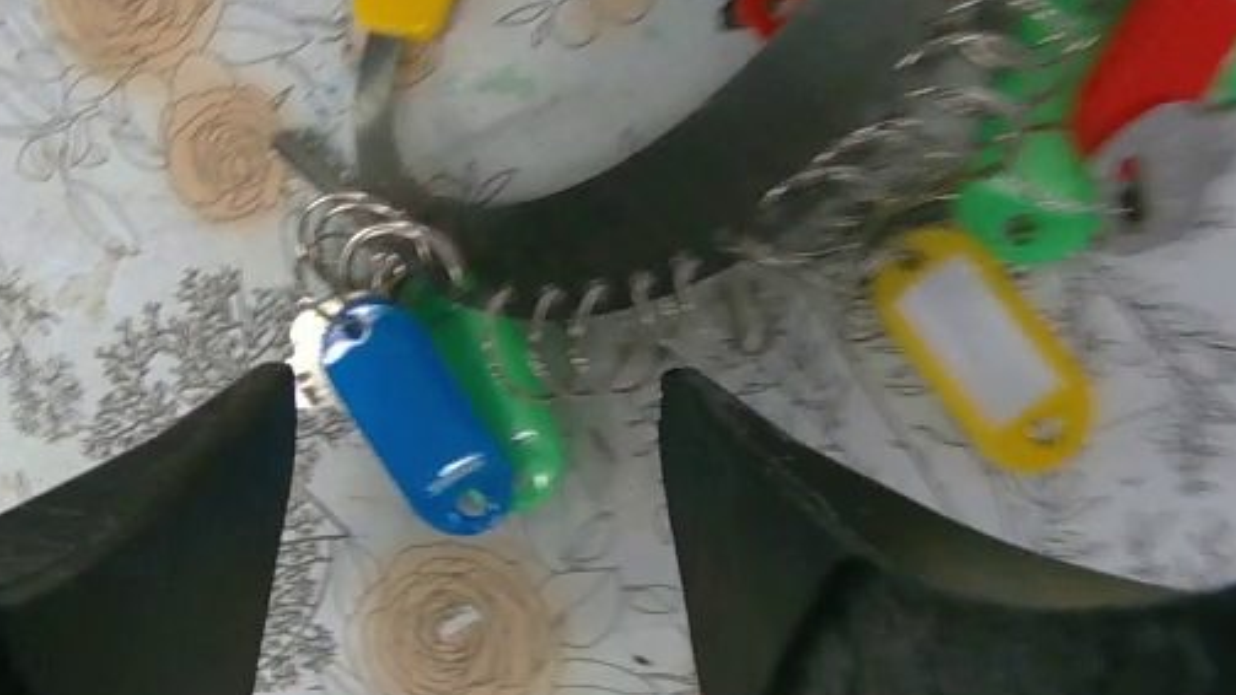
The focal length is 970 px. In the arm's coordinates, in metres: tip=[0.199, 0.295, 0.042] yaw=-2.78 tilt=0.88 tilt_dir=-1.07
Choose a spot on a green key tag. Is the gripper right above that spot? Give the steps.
Green key tag: pixel (524, 421)
Where the gripper would land: (498, 374)
Offset right in the picture ≈ 0.004 m
Offset up in the picture ≈ -0.008 m
Picture right, in the arm's axes = (cos(yaw), sin(yaw)) = (cos(-2.78), sin(-2.78)) = (-0.935, -0.354)
Picture up, in the arm's axes = (-sin(yaw), cos(yaw)) = (0.354, -0.935)
Move = offset right × picture right + offset up × picture up = 0.004 × (-0.935, -0.354) + (-0.008) × (0.354, -0.935) = (-0.007, 0.006) m
New position = tip + move = (0.199, 0.295) + (-0.007, 0.006) = (0.192, 0.301) m
Distance to move = √((-0.007)² + 0.006²) = 0.009 m
Lined up (within 0.02 m)? 0.009 < 0.02, so yes
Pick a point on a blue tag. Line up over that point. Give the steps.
Blue tag: pixel (418, 421)
Where the gripper would land: (498, 374)
Offset right in the picture ≈ -0.014 m
Offset up in the picture ≈ -0.008 m
Picture right, in the arm's axes = (cos(yaw), sin(yaw)) = (cos(-2.78), sin(-2.78)) = (-0.935, -0.354)
Picture up, in the arm's axes = (-sin(yaw), cos(yaw)) = (0.354, -0.935)
Move = offset right × picture right + offset up × picture up = -0.014 × (-0.935, -0.354) + (-0.008) × (0.354, -0.935) = (0.010, 0.012) m
New position = tip + move = (0.199, 0.295) + (0.010, 0.012) = (0.209, 0.307) m
Distance to move = √(0.010² + 0.012²) = 0.016 m
Lined up before the move (within 0.02 m)? 0.016 < 0.02, so yes
